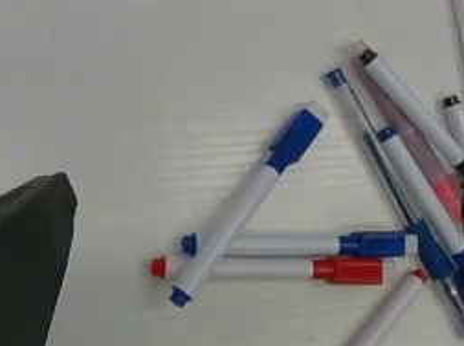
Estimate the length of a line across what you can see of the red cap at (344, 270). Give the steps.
Physical size ≈ 3.2 cm
Edges: (314, 270), (384, 270)
Apparent size = 384 - 314 = 70 px
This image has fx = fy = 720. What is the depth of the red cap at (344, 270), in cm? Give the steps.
Distance from the camera = focal length * physical size / apparent size = 720 * 3.2 / 70 = 32.9 cm
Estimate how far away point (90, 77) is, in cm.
30.5
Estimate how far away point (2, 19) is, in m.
0.295
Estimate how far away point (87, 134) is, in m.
0.301
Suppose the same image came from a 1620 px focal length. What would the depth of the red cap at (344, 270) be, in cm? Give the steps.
Distance from the camera = focal length * physical size / apparent size = 1620 * 3.2 / 70 = 74.1 cm
